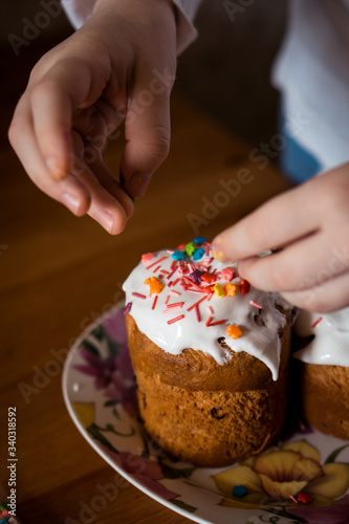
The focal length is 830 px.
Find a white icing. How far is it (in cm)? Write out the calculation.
Location: (198, 330)
Opposite edges: (125, 290), (280, 341)
Size in pixels = √((280 − 125)² + (341 − 290)²) = 163 px
Physical size ≈ 7.3 cm
Distance from the camera = focal length × physical size ÷ size in pixels = 830 × 7.3 ÷ 163 = 37.2 cm
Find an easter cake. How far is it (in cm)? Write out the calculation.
Location: (205, 354)
Opposite edges: (176, 249), (237, 459)
Size in pixels = √((237 − 176)² + (459 − 249)²) = 219 px
Physical size ≈ 10.1 cm
Distance from the camera = focal length × physical size ÷ size in pixels = 830 × 10.1 ÷ 219 = 38.3 cm
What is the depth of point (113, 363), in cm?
44.7
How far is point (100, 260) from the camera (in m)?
0.51
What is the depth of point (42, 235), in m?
0.54
